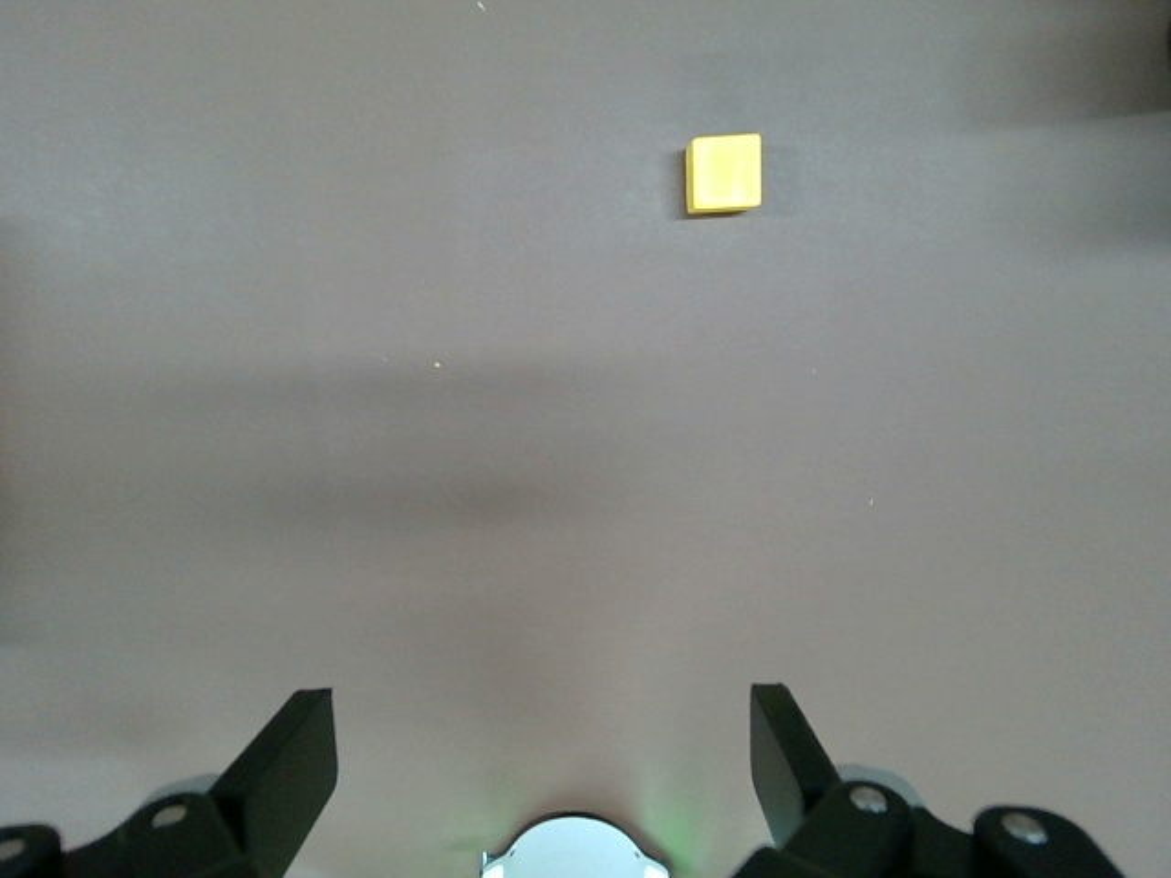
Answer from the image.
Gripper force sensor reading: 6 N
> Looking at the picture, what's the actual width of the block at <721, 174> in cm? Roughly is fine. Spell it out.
six centimetres
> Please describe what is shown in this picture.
The picture shows a small yellow block on a plain grey surface, with the two black fingers of a gripper and a pale rounded part visible along the bottom edge.
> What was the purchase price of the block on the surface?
The price of the block cannot be determined from the photo.
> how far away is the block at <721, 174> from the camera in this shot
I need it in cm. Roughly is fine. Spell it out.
fifty-one centimetres
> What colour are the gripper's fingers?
Black.
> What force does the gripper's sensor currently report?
The gripper force sensor reports 6 N.
